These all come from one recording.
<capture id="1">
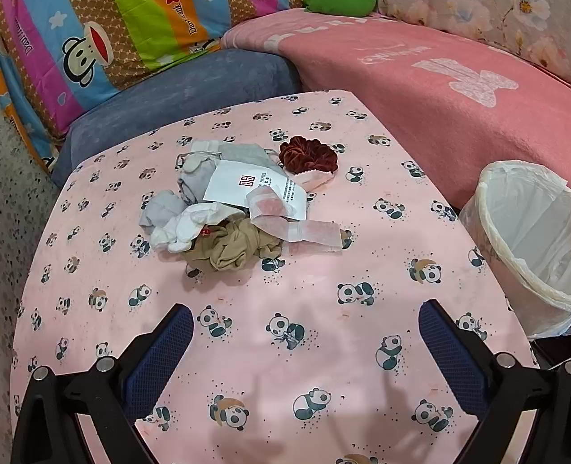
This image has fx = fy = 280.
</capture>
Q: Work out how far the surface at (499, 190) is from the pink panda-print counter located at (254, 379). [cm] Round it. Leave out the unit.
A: 43
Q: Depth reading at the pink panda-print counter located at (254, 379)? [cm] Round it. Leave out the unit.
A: 21
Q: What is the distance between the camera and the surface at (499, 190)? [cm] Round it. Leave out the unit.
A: 33
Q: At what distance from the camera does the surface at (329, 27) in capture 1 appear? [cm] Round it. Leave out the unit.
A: 74
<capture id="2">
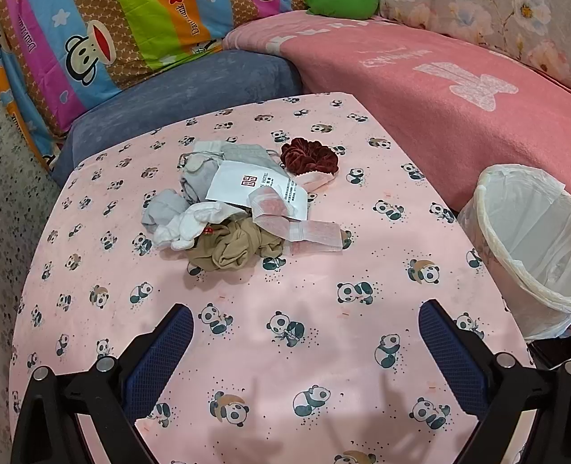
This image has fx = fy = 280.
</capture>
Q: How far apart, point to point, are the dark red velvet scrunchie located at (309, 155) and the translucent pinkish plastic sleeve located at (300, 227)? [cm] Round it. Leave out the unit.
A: 13
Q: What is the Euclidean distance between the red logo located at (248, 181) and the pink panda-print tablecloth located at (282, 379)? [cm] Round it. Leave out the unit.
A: 20
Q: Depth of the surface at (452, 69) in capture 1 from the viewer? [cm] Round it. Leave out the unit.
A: 47
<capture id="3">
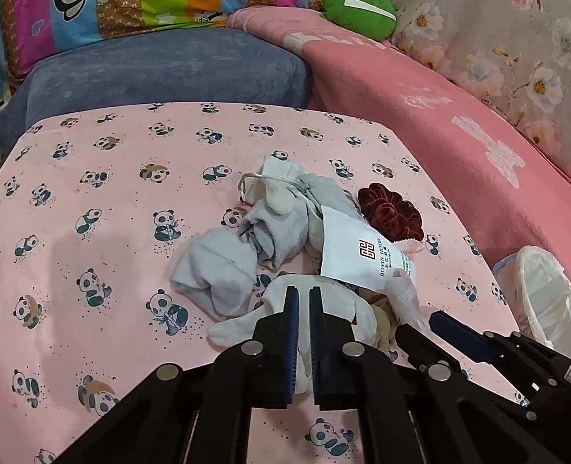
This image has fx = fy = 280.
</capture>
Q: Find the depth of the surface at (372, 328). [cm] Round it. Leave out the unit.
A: 17
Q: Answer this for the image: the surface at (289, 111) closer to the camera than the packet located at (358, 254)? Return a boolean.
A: false
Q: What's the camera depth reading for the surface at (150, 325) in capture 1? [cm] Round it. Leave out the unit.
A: 25
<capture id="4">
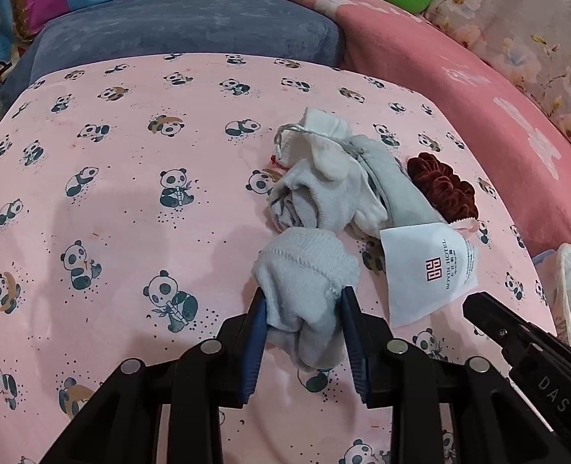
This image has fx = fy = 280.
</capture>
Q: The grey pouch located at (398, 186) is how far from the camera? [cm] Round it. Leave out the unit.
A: 18
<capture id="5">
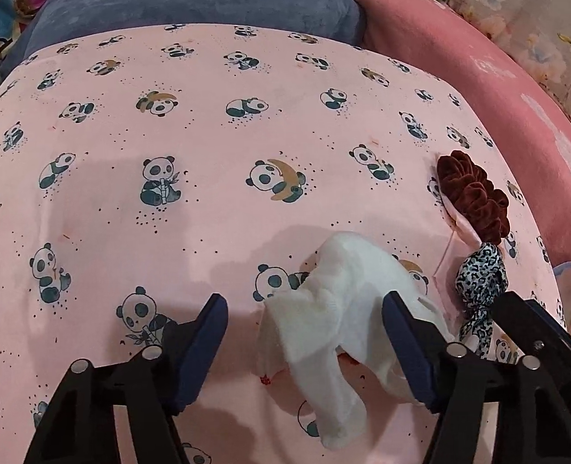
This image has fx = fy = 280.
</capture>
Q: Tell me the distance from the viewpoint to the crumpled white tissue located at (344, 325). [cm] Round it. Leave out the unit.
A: 10
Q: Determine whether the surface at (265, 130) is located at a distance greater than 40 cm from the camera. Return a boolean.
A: false
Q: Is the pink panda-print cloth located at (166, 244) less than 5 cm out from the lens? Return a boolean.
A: false
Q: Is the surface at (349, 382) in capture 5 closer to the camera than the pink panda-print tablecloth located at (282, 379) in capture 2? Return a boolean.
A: true
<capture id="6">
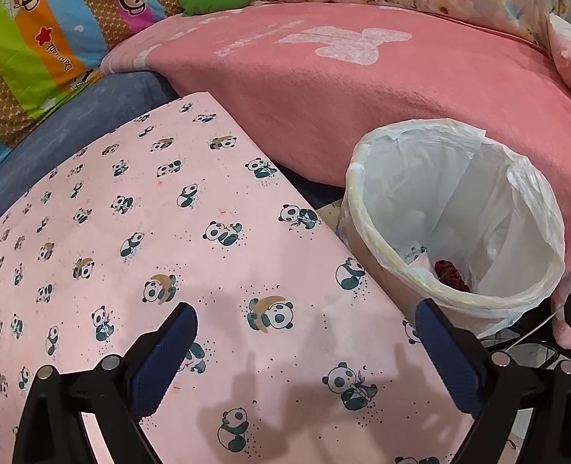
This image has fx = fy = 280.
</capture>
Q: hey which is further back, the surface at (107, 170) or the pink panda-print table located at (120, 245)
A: surface at (107, 170)
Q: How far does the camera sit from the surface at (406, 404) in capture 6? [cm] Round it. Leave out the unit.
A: 14
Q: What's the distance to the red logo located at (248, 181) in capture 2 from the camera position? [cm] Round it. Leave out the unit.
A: 30
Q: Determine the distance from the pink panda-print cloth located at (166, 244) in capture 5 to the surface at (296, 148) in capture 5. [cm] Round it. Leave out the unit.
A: 10
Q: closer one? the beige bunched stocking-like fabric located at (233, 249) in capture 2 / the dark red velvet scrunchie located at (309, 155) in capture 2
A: beige bunched stocking-like fabric
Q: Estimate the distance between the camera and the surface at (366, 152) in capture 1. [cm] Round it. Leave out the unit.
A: 37
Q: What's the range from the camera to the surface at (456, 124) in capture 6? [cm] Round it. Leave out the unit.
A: 28
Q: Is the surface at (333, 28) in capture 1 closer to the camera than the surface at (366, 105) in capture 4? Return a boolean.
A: false
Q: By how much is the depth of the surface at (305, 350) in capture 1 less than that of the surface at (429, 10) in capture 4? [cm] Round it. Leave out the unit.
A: 55
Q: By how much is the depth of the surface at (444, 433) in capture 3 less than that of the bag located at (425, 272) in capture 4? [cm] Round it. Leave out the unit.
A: 12
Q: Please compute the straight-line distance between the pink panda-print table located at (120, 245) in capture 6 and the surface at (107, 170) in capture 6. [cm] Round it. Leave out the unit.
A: 16
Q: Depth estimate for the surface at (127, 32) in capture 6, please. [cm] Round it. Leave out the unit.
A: 73
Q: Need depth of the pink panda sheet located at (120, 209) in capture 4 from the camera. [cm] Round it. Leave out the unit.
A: 17
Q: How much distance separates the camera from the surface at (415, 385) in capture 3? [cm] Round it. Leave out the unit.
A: 7
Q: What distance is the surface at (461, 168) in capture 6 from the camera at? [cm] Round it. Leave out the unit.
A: 31
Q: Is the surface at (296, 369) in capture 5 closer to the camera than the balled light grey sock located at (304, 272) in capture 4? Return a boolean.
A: true
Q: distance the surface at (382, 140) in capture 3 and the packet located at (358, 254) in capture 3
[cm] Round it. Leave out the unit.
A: 30
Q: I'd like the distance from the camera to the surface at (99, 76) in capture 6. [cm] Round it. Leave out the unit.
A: 75
